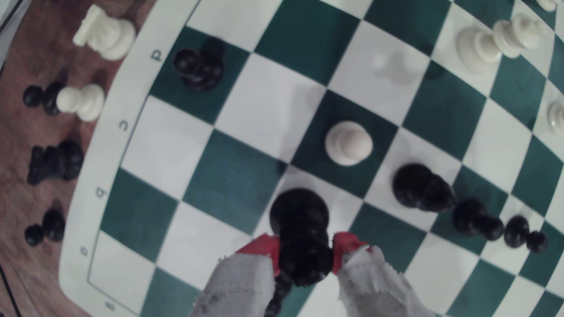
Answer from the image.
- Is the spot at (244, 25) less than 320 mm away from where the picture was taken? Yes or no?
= Yes
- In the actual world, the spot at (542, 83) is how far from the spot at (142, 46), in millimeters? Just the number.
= 217
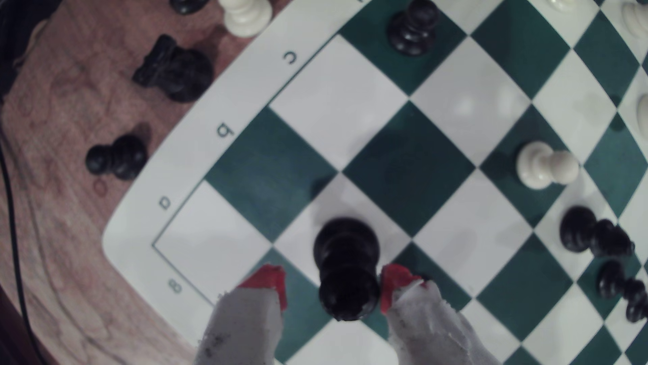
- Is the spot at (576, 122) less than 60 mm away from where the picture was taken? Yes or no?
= No
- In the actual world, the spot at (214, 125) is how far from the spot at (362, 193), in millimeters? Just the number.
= 62
